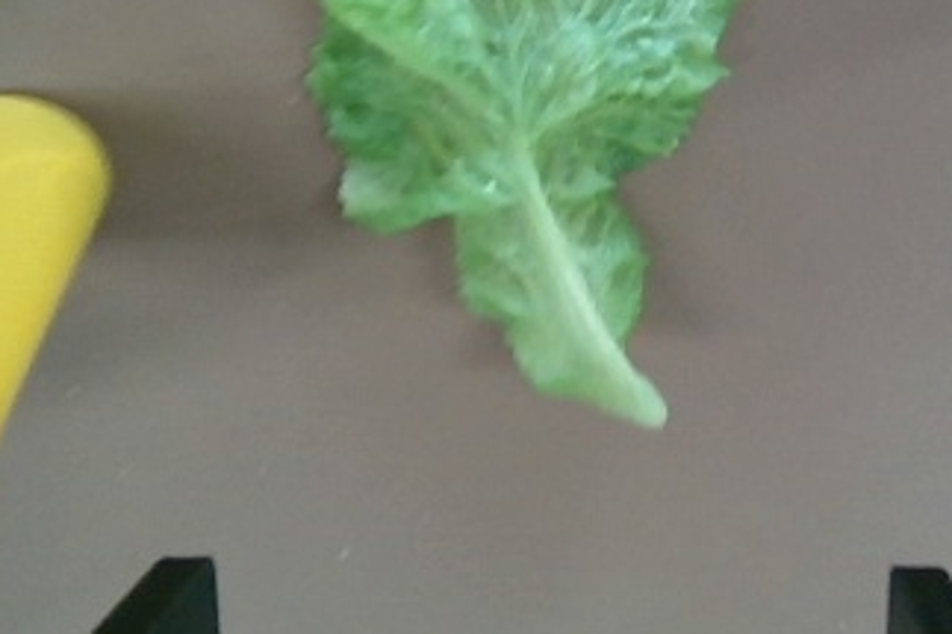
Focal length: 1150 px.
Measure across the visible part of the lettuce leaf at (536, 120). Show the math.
True span ~ 10.6 cm
Edge pixels: (310, 80), (676, 145)
Apparent span = sqrt((676 - 310)**2 + (145 - 80)**2) = 372 px
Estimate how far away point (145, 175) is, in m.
0.322
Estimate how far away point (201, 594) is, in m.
0.146
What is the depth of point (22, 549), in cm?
38.2
